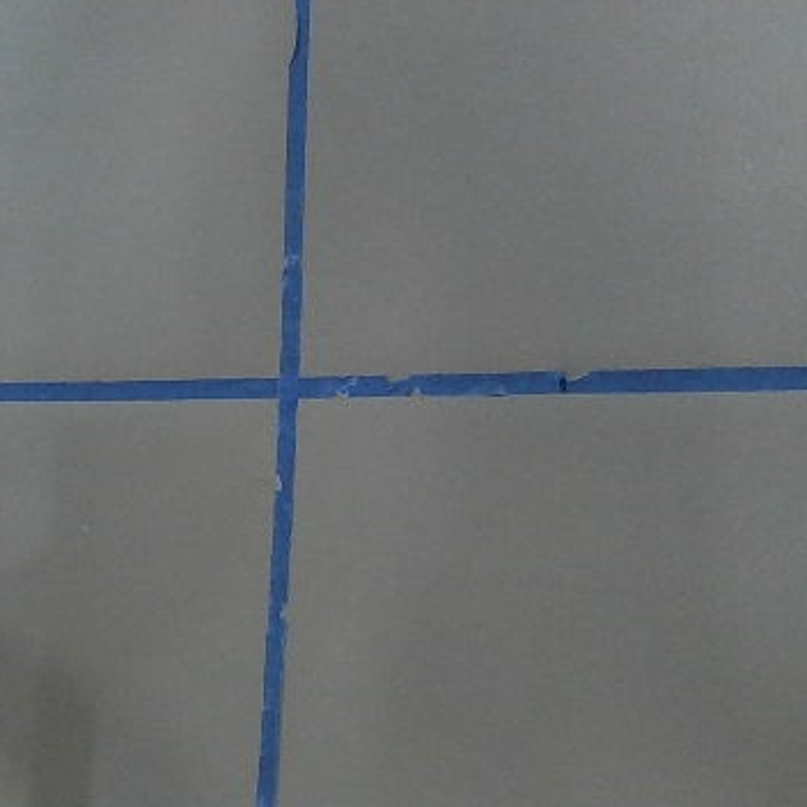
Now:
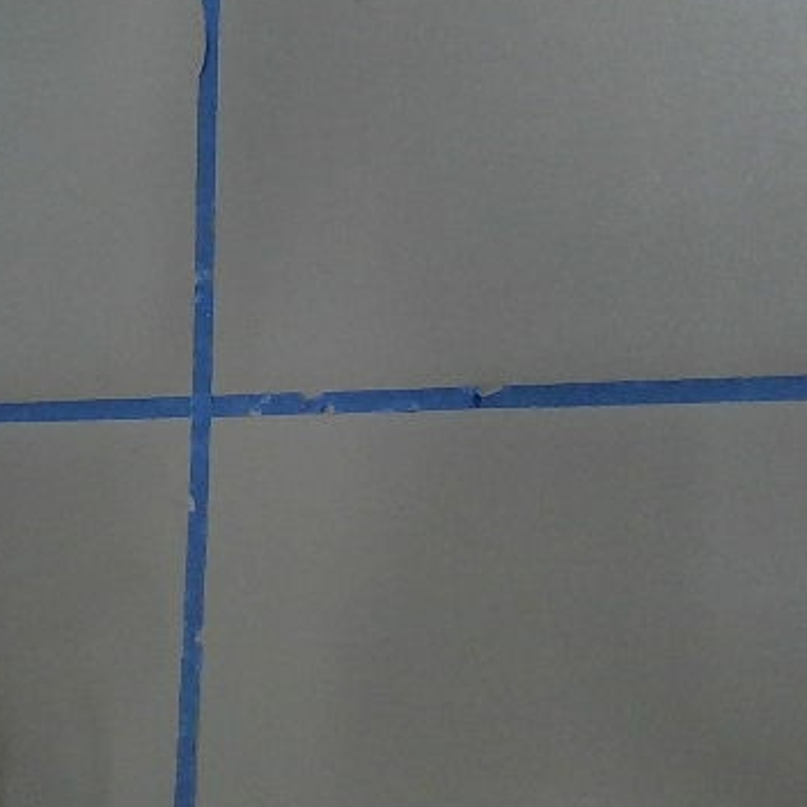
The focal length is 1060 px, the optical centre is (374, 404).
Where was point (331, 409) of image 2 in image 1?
[417, 392]
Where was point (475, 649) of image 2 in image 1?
[559, 630]
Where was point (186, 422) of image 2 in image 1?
[274, 403]
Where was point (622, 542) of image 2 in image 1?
[708, 526]
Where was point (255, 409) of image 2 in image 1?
[342, 391]
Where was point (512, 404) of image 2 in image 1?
[598, 389]
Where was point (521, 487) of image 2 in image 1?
[607, 471]
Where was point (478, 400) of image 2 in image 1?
[564, 384]
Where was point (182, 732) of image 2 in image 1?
[267, 704]
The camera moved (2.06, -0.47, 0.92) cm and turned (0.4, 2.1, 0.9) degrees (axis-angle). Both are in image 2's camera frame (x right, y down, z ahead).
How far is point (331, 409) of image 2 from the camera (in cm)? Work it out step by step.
In image 1: (417, 392)
Lens distortion: small
Corrected for the turn = (417, 392) rotated by (-0.4, -2.1, -0.9) degrees = (378, 399)
Parallax in x = 378 − 331 = 47 px
Pixels from centre = 378 − 374 = 4 px
Depth = (focal length × move right − pixels from centre × move ahead) ÷ parallax = (1060 × 2.06 − 4 × 0.92) ÷ 47 = (2183.6 − 3.68) ÷ 47 = 2179.92 ÷ 47 = 46.4 cm
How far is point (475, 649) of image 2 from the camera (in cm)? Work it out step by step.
In image 1: (559, 630)
Lens distortion: small
Corrected for the turn = (559, 630) rotated by (-0.4, -2.1, -0.9) degrees = (523, 634)
Parallax in x = 523 − 475 = 48 px
Pixels from centre = 523 − 374 = 149 px
Depth = (focal length × move right − pixels from centre × move ahead) ÷ parallax = (1060 × 2.06 − 149 × 0.92) ÷ 48 = (2183.6 − 137.08) ÷ 48 = 2046.52 ÷ 48 = 42.6 cm
